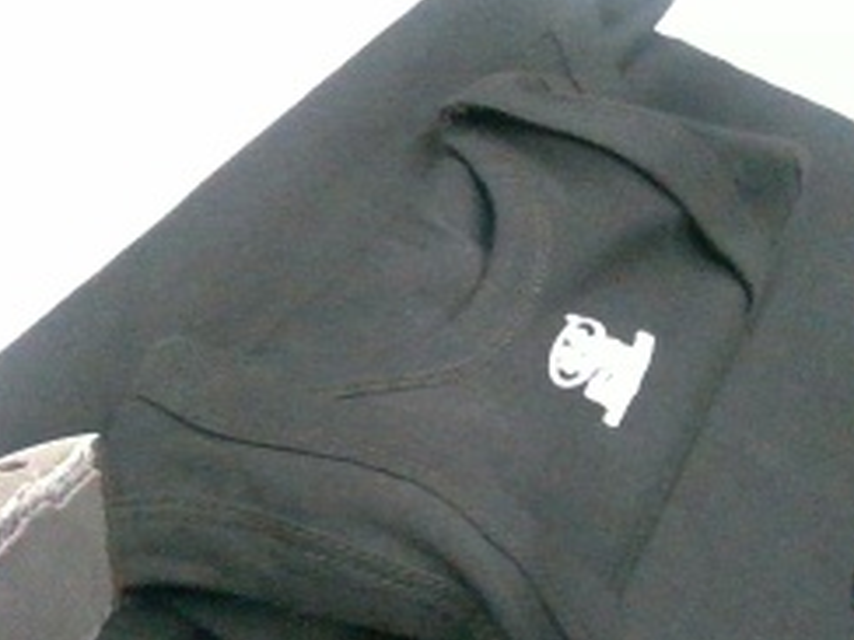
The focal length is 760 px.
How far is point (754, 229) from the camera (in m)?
0.23
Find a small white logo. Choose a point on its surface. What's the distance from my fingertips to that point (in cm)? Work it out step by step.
Where the fingertips would meet: pixel (481, 463), depth ≈ 11.4 cm
Small white logo: pixel (593, 361), depth ≈ 20.2 cm
Forward = object depth - fingertip depth = 20.2 - 11.4 = 8.8 cm
Right of the fingertips ≈ 3.7 cm
Down from the fingertips ≈ -2.1 cm
Straight-line distance = √(forward² + right² + down²) = √(8.8² + 3.7² + (-2.1)²) = 9.8 cm
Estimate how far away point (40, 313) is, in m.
0.19
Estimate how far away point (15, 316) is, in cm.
19.1
